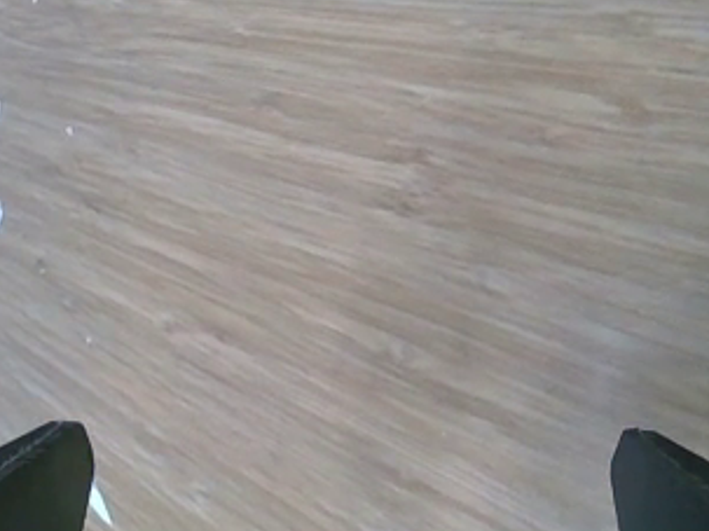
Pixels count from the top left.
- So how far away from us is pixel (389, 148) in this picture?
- It's roughly 0.223 metres from the lens.
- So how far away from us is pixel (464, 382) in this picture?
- It's roughly 0.205 metres from the lens.
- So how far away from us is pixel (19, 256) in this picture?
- It's roughly 0.371 metres from the lens.
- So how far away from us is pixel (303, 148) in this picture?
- It's roughly 0.246 metres from the lens.
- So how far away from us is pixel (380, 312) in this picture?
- It's roughly 0.224 metres from the lens.
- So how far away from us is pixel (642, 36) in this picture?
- It's roughly 0.176 metres from the lens.
